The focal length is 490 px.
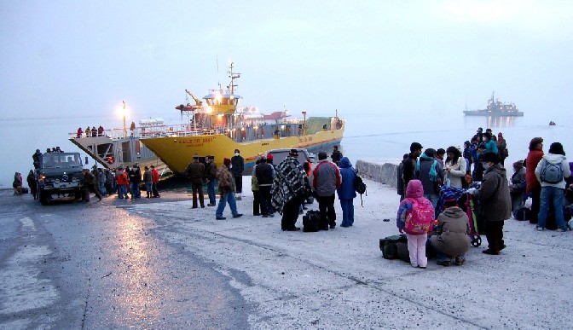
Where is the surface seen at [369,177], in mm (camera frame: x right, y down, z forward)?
(2983, 459, 17578)

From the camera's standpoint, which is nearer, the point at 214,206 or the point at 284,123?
the point at 214,206

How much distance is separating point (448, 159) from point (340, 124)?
48464mm

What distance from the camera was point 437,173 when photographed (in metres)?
7.78

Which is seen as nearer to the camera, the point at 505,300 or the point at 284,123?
the point at 505,300

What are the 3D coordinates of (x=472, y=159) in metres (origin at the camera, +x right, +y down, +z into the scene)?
(6.25, -0.17, 16.42)

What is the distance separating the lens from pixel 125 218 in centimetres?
1195

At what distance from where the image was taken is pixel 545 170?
760cm

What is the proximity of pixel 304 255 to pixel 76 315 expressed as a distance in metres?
3.14

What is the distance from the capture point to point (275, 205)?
353 inches

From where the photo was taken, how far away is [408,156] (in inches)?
351

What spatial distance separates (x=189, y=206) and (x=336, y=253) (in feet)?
24.9

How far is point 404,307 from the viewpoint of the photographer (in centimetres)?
475

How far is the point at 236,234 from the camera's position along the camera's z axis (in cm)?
871

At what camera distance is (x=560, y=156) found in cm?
760

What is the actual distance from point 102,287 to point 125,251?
6.60 feet

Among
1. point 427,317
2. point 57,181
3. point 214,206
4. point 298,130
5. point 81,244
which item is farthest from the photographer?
point 298,130

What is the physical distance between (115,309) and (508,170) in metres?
12.4

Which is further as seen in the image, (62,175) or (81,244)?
(62,175)

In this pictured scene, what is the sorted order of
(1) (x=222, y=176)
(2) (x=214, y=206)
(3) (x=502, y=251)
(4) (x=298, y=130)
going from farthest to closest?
(4) (x=298, y=130) → (2) (x=214, y=206) → (1) (x=222, y=176) → (3) (x=502, y=251)

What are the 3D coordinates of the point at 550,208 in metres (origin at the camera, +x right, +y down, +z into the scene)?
(4.28, 0.71, 7.95)

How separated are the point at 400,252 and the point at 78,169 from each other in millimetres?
14926

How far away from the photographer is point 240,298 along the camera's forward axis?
16.9ft
